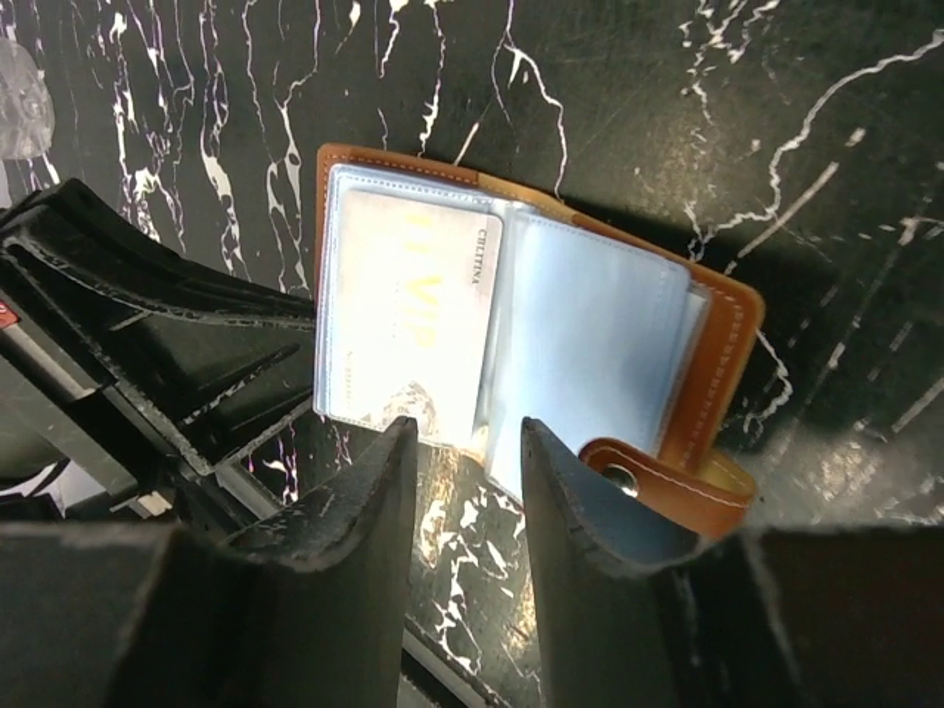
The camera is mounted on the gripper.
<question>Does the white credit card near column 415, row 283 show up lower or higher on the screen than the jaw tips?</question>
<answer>In the frame, the white credit card near column 415, row 283 appears higher than the jaw tips.</answer>
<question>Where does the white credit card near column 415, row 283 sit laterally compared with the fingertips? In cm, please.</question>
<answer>My estimate is 1.9cm to the left.</answer>
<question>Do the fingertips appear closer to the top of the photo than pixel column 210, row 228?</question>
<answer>No.</answer>
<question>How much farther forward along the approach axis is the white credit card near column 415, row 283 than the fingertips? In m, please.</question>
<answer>0.060m along the approach axis.</answer>
